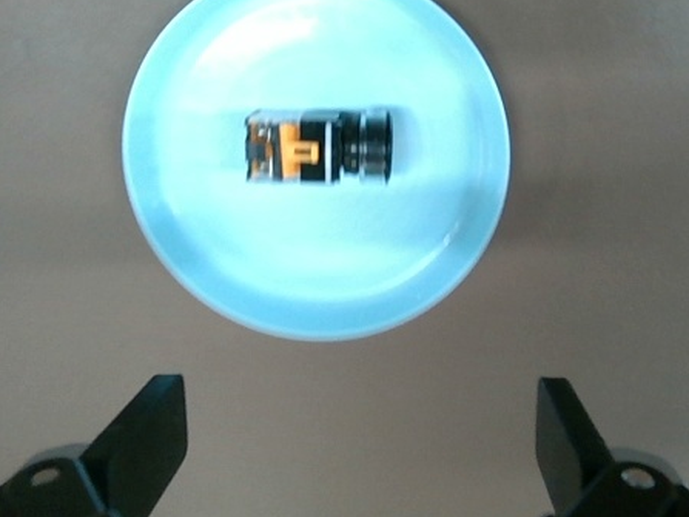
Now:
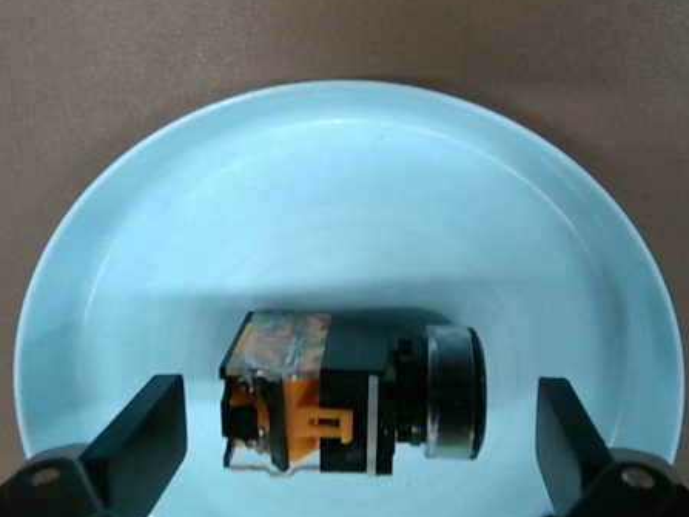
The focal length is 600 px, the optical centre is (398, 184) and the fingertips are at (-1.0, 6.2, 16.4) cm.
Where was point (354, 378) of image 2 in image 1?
[318, 125]
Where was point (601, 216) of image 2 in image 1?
[468, 57]
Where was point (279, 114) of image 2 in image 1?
out of view
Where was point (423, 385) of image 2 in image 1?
[357, 136]
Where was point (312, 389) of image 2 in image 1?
[295, 132]
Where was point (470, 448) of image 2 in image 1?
[383, 171]
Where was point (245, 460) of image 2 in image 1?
[259, 176]
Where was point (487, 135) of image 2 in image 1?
[410, 5]
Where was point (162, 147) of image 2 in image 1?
[207, 4]
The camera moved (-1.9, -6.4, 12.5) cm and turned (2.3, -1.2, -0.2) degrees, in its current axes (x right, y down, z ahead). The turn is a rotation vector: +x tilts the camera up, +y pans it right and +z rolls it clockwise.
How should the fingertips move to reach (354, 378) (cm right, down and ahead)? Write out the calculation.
Match in image 1: (318, 125)
Lens distortion: small
With the camera's turn undone = (318, 125) rotated by (-2.3, 1.2, 0.2) degrees = (331, 149)
Shift in y = 149 - 378 = -229 px
Pixels from centre = 149 - 184 = -35 px
Depth = (focal length × move down - pixels from centre × move ahead) / shift = (600 × (-6.4) - (-35) × 12.5) / (-229) = (-3840 - (-437.5)) / (-229) = -3402.5 / (-229) = 14.9 cm
Right of the camera = (x - centre x) × depth / focal length = (354 - 398) × 14.9 / 600 = -1.1 cm
Down from the camera = (y - centre y) × depth / focal length = (378 - 184) × 14.9 / 600 = 4.8 cm
Offset = (right, down, depth) - fingertips = (-1.1, 4.8, 14.9) - (-1.0, 6.2, 16.4) = (-0.1, -1.4, -1.5) cm
Between the fingers? maybe
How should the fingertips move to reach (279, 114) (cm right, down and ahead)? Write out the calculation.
Match in image 1: out of view, so can't triangulate
Depth by eye ≈ 15.6 cm
Right of the camera = (x - centre x) × depth / focal length = (279 - 398) × 15.6 / 600 = -3.1 cm
Down from the camera = (y - centre y) × depth / focal length = (114 - 184) × 15.6 / 600 = -1.8 cm
Offset = (right, down, depth) - fingertips = (-3.1, -1.8, 15.6) - (-1.0, 6.2, 16.4) = (-2.1, -8.0, -0.8) cm
Between the fingers? no
